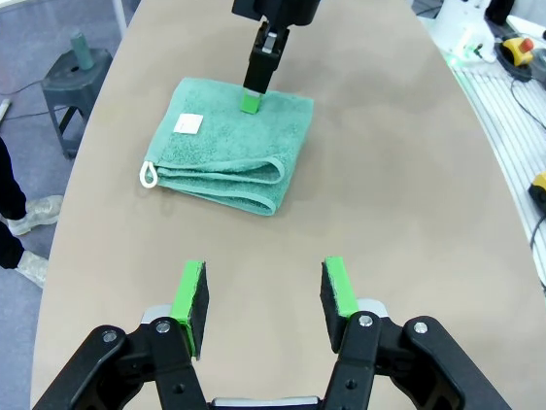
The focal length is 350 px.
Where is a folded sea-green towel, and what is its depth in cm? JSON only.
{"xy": [230, 144], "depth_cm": 42.8}
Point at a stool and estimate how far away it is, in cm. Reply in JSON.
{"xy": [75, 88], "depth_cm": 117.4}
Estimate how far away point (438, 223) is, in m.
0.387
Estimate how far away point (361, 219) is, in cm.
38.8
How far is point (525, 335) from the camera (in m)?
0.305
